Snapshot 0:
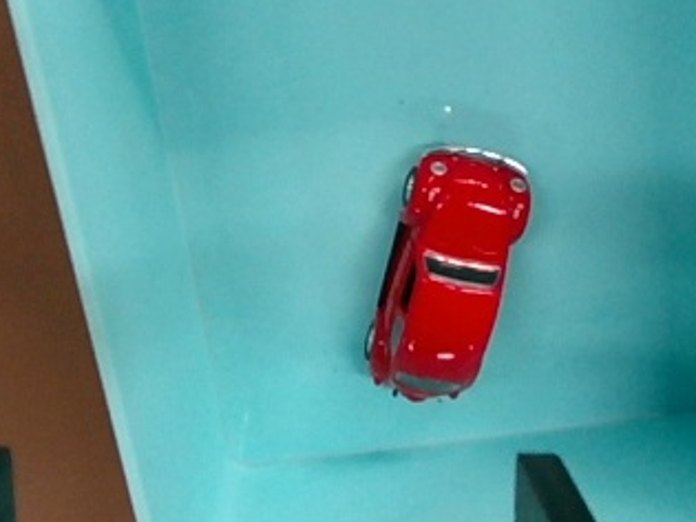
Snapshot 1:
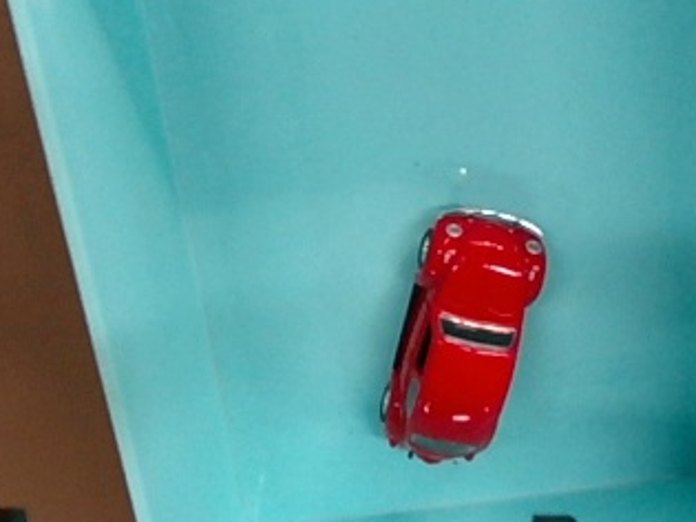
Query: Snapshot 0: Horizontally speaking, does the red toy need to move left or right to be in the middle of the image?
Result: left
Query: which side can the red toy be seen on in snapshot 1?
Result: right
